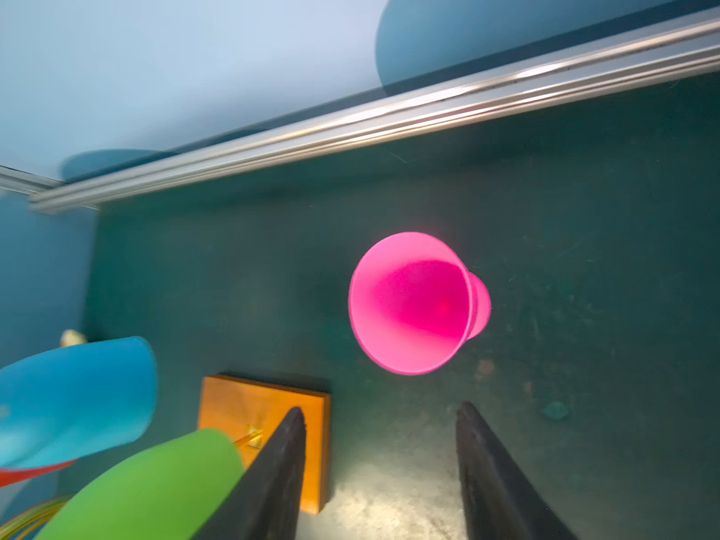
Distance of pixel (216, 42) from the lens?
Looks like 290 millimeters.

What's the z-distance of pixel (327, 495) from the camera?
Roughly 393 millimeters.

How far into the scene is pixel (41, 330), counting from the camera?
The depth is 670 millimeters.

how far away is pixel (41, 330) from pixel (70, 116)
Roughly 471 millimeters.

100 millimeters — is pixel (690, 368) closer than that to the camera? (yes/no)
no

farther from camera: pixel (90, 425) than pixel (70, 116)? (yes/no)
no

